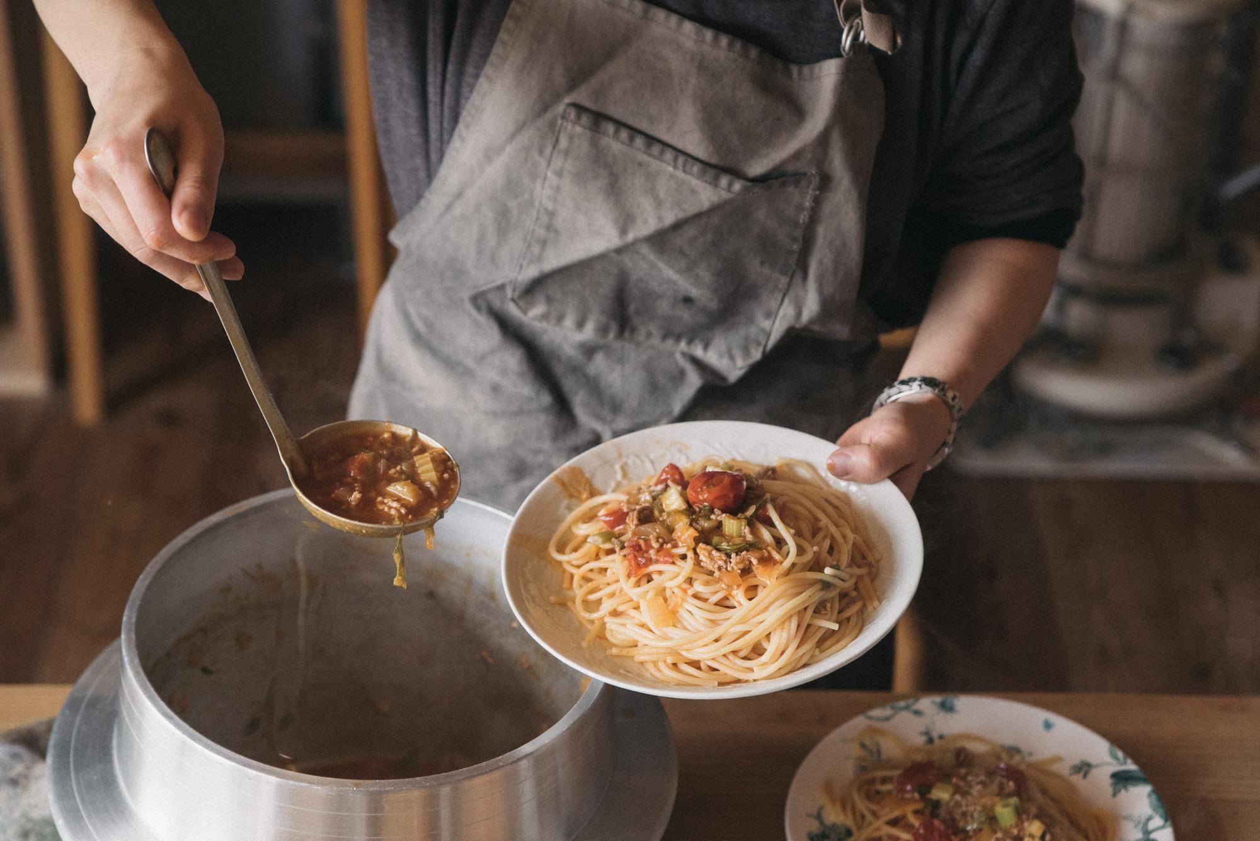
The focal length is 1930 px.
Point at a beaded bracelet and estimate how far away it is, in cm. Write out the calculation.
Location: (927, 389)
Edges: (901, 379), (952, 448)
Size in pixels = sqrt((952 - 901)^2 + (448 - 379)^2) = 86 px
Physical size ≈ 5.1 cm
Depth = focal length * physical size / size in pixels = 1930 * 5.1 / 86 = 114.5 cm
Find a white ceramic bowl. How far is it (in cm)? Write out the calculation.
Location: (650, 458)
Edges: (503, 560), (918, 534)
Size in pixels = sqrt((918 - 503)^2 + (560 - 534)^2) = 416 px
Physical size ≈ 22.7 cm
Depth = focal length * physical size / size in pixels = 1930 * 22.7 / 416 = 105.3 cm
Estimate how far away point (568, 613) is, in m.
1.019
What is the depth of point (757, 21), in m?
1.105
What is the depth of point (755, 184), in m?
1.113
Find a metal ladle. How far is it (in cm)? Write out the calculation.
Location: (266, 400)
Edges: (145, 132), (390, 537)
Size in pixels = sqrt((390 - 145)^2 + (537 - 132)^2) = 473 px
Physical size ≈ 23.6 cm
Depth = focal length * physical size / size in pixels = 1930 * 23.6 / 473 = 96.3 cm
